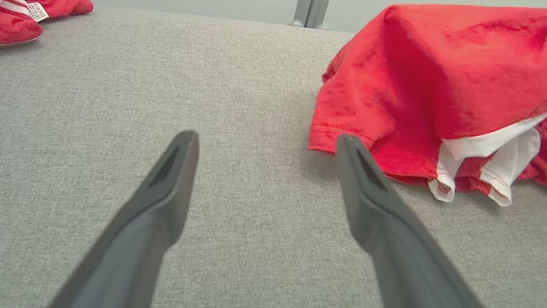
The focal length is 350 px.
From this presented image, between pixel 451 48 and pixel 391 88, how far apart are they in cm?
4.6

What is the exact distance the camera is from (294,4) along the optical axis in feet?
2.58

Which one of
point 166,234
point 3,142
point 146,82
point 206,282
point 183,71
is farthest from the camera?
point 183,71

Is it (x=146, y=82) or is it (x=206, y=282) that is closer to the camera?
(x=206, y=282)

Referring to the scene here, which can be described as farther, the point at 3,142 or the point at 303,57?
the point at 303,57

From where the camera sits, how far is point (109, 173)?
21.7 centimetres

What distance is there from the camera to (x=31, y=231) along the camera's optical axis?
181mm

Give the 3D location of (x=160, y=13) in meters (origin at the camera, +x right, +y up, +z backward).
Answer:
(-0.143, 0.177, -0.416)

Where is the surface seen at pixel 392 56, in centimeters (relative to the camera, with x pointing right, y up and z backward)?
(8.6, 7.0, -24.9)

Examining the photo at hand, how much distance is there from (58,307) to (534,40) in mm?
321

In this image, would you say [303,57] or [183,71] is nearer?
[183,71]

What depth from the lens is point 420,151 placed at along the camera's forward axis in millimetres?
256

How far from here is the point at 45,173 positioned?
20.6 cm

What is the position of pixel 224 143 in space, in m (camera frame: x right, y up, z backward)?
(-0.036, 0.008, -0.254)

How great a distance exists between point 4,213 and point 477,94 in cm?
29.2

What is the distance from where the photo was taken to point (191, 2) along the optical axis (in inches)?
29.24

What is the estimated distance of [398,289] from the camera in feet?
0.22

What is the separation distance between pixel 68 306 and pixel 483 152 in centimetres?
24.3

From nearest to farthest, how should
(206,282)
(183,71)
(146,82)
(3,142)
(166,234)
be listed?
1. (166,234)
2. (206,282)
3. (3,142)
4. (146,82)
5. (183,71)

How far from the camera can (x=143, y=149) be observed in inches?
9.24

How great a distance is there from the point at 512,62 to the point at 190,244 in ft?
0.77

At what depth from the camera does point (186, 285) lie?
7.21 inches

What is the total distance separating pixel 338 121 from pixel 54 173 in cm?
18.5
